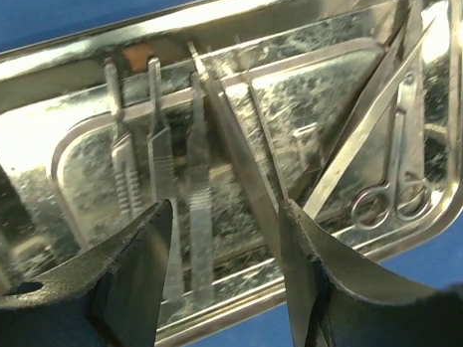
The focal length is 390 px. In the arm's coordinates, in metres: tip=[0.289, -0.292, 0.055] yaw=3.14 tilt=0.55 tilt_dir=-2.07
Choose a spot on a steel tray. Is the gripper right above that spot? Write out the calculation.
Steel tray: at (18, 179)
Where the gripper would land: (206, 167)
Error right in the image: about -0.079 m
Error up in the image: about 0.004 m
Image right, in the arm's axes = (cos(yaw), sin(yaw)) = (cos(3.14), sin(3.14)) = (-1.000, 0.002)
Image up, in the arm's axes = (-sin(yaw), cos(yaw)) = (-0.002, -1.000)
Move = error right * image right + error up * image up = -0.079 * (-1.000, 0.002) + 0.004 * (-0.002, -1.000) = (0.079, -0.004) m
Target = tip + move = (0.289, -0.292) + (0.079, -0.004) = (0.368, -0.296) m
Length of the move = sqrt(0.079^2 + (-0.004)^2) = 0.079 m
Lined up (within 0.02 m)? 0.079 >= 0.02, so no
